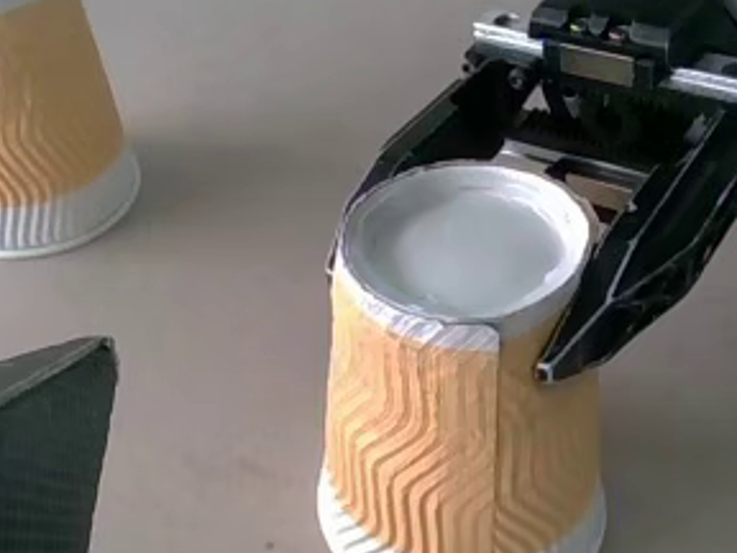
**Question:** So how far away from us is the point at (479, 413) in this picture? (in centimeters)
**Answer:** The point at (479, 413) sits about 20.3 cm away.

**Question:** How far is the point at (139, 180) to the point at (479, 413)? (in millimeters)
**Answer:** Estimated: 195 mm.

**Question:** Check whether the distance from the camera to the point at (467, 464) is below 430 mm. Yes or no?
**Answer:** yes

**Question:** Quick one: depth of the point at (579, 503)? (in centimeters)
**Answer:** The point at (579, 503) sits about 23.0 cm away.

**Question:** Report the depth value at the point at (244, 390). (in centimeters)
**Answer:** It's 28.2 cm away.

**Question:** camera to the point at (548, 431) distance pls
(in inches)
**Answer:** 8.3 in.

